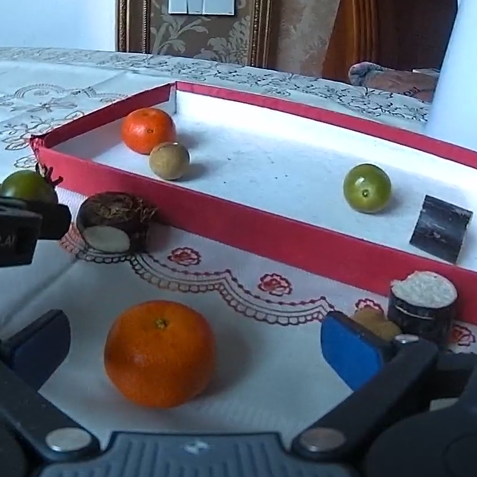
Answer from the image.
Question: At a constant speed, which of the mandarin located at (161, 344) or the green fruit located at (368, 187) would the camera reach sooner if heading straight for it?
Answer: The mandarin.

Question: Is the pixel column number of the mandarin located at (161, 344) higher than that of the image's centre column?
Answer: No.

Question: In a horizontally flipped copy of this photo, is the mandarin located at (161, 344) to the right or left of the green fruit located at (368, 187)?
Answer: Right.

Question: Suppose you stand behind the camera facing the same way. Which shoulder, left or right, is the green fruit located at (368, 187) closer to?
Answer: Right.

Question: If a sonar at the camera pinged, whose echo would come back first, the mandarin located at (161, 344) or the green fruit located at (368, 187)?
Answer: The mandarin.

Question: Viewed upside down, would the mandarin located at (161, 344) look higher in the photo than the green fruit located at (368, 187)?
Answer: Yes.

